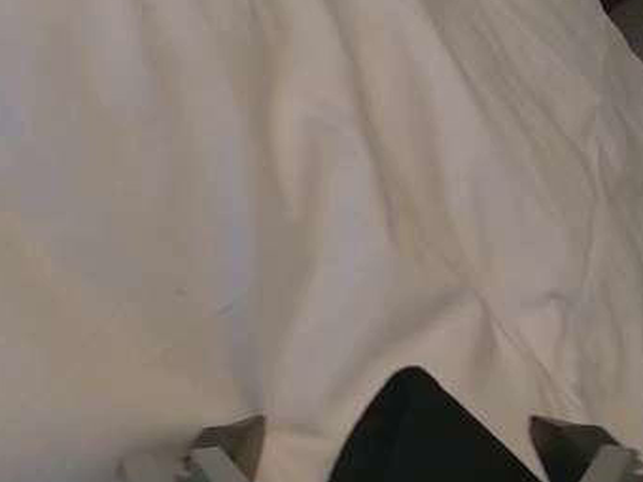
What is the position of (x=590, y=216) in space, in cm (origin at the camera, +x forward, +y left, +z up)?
(45.1, -16.6, 1.5)

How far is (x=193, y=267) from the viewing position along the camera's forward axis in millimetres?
203

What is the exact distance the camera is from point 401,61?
0.397 m

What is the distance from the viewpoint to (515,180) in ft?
1.325

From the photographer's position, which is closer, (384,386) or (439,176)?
(384,386)

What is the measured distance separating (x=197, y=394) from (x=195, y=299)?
26mm

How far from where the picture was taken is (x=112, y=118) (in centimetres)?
20.8

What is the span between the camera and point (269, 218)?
23.5 centimetres

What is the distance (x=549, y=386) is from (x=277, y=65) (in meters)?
0.173

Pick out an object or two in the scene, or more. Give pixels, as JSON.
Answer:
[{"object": "black clothes", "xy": [411, 465]}]

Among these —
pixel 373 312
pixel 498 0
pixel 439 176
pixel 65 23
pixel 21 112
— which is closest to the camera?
pixel 21 112

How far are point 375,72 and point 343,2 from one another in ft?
0.147

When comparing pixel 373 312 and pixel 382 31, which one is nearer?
pixel 373 312

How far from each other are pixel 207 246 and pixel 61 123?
49 mm

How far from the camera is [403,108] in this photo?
0.369 metres

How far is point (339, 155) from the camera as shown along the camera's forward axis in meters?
0.285

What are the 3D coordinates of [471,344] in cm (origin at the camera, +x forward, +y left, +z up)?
(27.7, -5.7, -3.9)

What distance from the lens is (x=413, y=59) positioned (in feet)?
1.337
